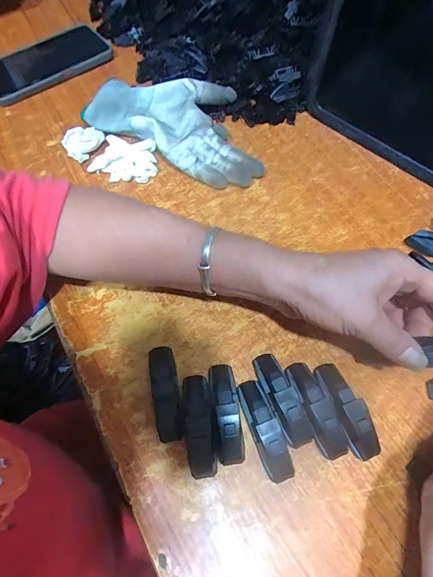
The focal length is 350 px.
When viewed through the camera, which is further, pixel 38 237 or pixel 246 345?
pixel 246 345

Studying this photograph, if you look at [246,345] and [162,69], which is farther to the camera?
[162,69]

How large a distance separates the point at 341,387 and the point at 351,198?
215 millimetres

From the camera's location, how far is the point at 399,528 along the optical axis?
0.251 meters

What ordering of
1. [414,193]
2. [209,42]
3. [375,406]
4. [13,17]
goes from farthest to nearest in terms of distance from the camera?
[13,17]
[209,42]
[414,193]
[375,406]

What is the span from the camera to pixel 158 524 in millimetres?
250

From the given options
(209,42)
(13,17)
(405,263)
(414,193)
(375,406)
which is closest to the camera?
(405,263)

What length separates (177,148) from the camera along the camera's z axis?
0.376m

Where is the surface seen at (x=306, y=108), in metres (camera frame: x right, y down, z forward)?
(0.114, -0.226, 0.435)

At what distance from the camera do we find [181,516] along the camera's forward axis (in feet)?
0.829

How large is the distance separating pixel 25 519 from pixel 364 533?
229 millimetres

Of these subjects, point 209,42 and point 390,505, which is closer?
point 390,505

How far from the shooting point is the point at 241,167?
38.1 centimetres

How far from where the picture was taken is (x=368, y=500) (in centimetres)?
25.8

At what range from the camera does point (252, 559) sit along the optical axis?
0.243 meters

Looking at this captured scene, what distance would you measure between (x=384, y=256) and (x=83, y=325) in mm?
254

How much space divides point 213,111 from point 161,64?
0.367 feet

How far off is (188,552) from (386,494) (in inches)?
5.97

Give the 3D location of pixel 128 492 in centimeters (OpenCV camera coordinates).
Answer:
(-6.6, 15.2, 25.9)

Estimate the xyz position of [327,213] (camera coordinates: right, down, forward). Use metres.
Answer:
(0.120, -0.081, 0.373)

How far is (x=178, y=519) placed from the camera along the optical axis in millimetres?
252

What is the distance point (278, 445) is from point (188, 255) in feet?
0.510

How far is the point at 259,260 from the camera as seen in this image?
24.4 cm
